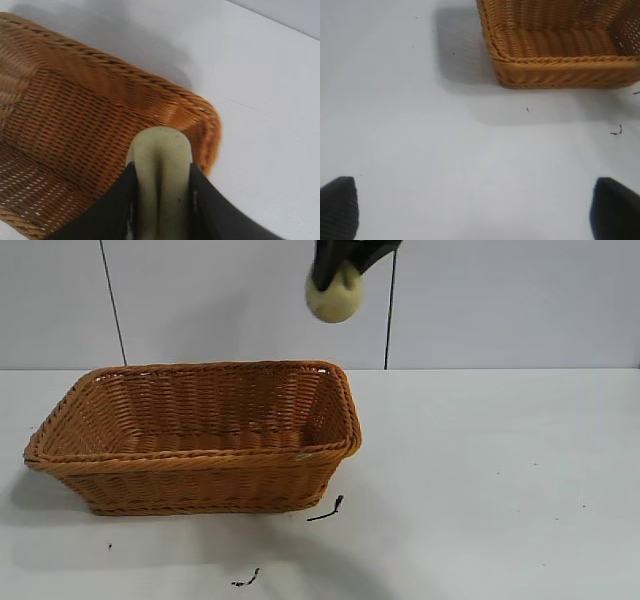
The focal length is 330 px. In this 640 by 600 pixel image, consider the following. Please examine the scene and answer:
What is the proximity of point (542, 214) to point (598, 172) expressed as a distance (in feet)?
0.296

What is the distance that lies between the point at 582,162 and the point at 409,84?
234 millimetres

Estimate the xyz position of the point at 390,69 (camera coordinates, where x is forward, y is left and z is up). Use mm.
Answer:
(441, 118, 66)

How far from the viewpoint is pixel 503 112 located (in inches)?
16.54

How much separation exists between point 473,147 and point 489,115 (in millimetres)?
51

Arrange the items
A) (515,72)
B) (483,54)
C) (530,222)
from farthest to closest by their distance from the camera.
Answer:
1. (483,54)
2. (515,72)
3. (530,222)

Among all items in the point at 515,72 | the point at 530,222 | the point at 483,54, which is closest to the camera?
the point at 530,222

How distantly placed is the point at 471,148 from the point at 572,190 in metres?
0.121

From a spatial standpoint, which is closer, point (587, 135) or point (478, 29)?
point (587, 135)

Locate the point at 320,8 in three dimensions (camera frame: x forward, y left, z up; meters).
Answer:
(0.497, 0.235, 0.165)

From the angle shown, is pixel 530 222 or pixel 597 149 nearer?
pixel 530 222

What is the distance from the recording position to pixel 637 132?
42.7 cm

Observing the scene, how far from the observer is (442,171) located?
361mm

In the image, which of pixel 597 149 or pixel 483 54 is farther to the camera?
pixel 483 54

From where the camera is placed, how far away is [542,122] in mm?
417

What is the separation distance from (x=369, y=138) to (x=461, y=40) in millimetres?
205

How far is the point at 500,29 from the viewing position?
1.647 ft

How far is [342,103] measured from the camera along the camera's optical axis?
0.400 m

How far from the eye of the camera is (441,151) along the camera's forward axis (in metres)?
0.376

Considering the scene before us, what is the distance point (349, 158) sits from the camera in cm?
35.8

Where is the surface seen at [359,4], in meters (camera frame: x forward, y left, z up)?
(0.513, 0.184, 0.176)

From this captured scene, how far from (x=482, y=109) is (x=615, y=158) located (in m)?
0.169

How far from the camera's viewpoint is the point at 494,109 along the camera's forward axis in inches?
16.58
